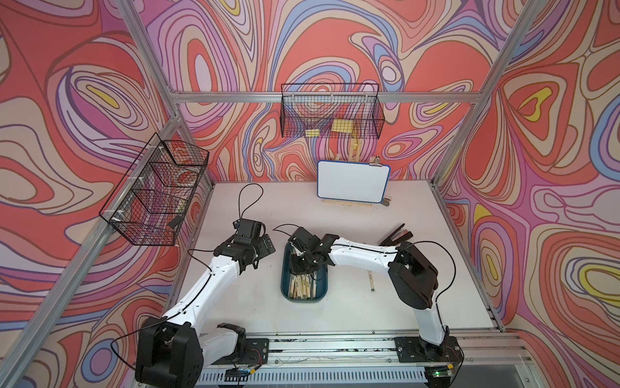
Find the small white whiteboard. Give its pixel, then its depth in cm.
(357, 181), 99.9 cm
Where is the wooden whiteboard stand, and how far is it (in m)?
(354, 150), 0.936 m
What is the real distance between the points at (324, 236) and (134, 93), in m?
0.747
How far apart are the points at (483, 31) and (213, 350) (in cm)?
120.7
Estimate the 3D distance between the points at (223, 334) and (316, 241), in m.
0.344
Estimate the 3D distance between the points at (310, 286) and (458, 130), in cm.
91.3
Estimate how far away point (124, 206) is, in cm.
66.4
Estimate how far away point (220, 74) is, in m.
0.867
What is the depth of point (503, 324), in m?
0.843
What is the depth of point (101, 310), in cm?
63.2
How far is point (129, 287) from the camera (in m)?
0.730
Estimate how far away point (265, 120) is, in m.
1.007
